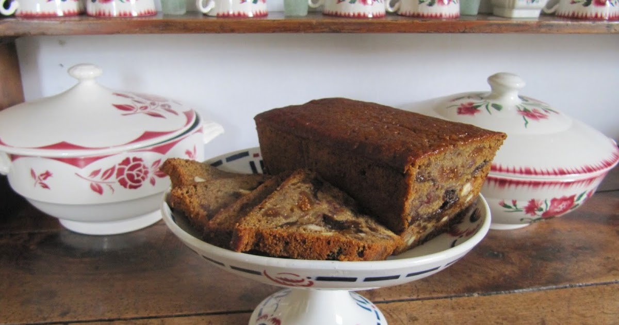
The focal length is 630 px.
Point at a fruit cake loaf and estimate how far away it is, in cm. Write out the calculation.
Position in the image: (383, 159)
Edges: (256, 126), (481, 183)
Apparent size = √((481 − 256)² + (183 − 126)²) = 232 px
Actual size ≈ 16.9 cm
Distance = focal length × actual size / apparent size = 630 × 16.9 / 232 = 45.9 cm
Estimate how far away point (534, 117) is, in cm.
59.5
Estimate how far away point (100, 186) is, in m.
0.56
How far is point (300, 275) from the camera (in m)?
0.38
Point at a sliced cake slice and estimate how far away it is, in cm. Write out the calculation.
Position in the image: (312, 224)
Edges: (242, 217), (399, 238)
Apparent size = √((399 − 242)² + (238 − 217)²) = 158 px
Actual size ≈ 10.3 cm
Distance = focal length × actual size / apparent size = 630 × 10.3 / 158 = 41.1 cm
